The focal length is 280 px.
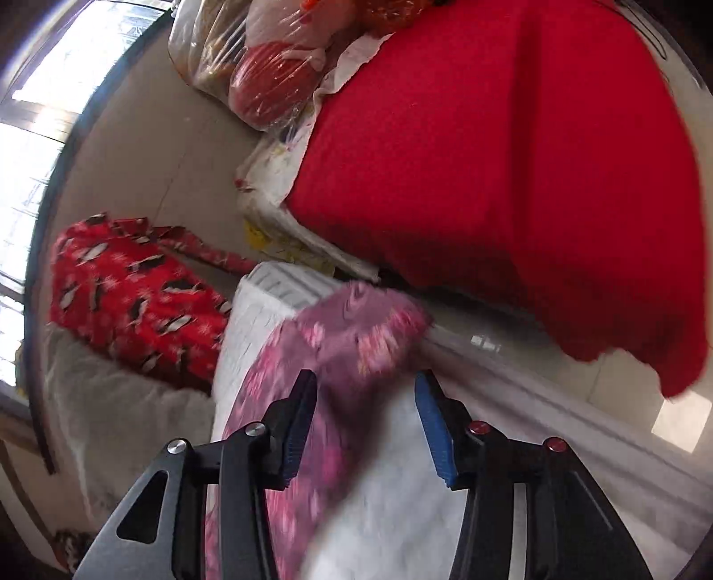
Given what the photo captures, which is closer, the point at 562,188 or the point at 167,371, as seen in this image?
the point at 562,188

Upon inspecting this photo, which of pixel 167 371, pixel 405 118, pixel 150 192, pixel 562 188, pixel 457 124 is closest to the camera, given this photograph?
pixel 562 188

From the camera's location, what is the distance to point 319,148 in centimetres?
25.6

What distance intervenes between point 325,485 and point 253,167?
1.596 feet

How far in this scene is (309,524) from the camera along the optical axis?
0.110 meters

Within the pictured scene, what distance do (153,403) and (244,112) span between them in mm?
430

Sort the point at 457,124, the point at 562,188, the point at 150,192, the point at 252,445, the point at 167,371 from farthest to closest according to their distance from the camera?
the point at 150,192, the point at 167,371, the point at 457,124, the point at 562,188, the point at 252,445

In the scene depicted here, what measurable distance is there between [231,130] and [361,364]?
2.085 feet

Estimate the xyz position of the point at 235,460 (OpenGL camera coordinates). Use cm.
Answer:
(-3.5, -4.3, -6.1)

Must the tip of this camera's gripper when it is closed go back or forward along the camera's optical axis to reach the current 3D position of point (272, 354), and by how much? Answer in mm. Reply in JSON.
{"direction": "forward", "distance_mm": 34}

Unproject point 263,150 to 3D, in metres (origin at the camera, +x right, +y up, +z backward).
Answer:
(-0.168, 0.265, -0.400)

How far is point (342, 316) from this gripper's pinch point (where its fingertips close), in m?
0.034

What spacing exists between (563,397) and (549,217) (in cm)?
8.3

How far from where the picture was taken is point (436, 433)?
0.081m

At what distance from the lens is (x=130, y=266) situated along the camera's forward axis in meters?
0.258

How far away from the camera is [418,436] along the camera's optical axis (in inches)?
3.81

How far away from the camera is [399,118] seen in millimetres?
175

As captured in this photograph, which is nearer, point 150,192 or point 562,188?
point 562,188

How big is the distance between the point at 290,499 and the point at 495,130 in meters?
0.232

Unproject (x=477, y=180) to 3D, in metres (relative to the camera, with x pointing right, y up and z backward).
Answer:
(0.064, 0.068, -0.130)

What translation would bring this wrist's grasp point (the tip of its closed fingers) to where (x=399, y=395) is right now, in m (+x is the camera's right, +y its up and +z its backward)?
(0.016, -0.003, 0.017)

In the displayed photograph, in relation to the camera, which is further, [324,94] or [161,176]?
[161,176]

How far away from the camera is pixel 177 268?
0.301 m

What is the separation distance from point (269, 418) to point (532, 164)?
16.1cm

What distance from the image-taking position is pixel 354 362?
0.122 meters

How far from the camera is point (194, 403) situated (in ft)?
0.810

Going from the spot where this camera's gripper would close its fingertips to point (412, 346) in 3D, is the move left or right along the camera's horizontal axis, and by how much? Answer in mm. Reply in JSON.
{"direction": "right", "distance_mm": 22}
